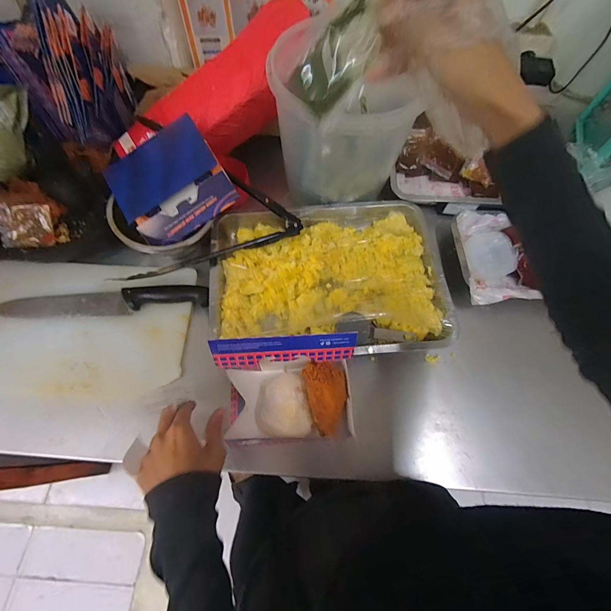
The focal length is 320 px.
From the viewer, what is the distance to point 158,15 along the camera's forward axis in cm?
60.3

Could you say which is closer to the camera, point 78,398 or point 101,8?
point 78,398

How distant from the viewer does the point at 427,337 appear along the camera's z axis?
534mm

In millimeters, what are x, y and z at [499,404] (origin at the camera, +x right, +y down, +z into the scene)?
(320, 163, 520)

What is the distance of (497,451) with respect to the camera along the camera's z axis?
48.4cm

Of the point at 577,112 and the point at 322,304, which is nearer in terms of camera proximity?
the point at 322,304

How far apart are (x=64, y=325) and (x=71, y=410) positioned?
139 millimetres

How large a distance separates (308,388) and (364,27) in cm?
38.5

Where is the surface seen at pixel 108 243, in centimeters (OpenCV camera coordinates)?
(-34.8, -10.9, 55.8)

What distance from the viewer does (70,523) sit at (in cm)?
116.5

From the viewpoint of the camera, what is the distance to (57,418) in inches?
18.48

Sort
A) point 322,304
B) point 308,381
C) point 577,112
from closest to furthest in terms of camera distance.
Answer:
1. point 308,381
2. point 322,304
3. point 577,112

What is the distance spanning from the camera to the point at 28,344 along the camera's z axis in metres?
0.51

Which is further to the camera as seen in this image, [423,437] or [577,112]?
[577,112]

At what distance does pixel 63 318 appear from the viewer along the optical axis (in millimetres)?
520

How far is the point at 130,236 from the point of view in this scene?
1.720 feet

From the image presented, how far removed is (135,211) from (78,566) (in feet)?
4.41

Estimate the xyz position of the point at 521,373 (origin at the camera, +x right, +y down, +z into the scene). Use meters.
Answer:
(0.361, 0.114, 0.527)

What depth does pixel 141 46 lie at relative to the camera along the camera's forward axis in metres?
0.65

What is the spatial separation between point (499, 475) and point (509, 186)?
0.41 meters

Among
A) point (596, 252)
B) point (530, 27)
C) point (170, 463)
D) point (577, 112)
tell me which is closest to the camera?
point (596, 252)

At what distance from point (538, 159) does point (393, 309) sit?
32.3 centimetres

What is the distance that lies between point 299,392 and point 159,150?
461 mm
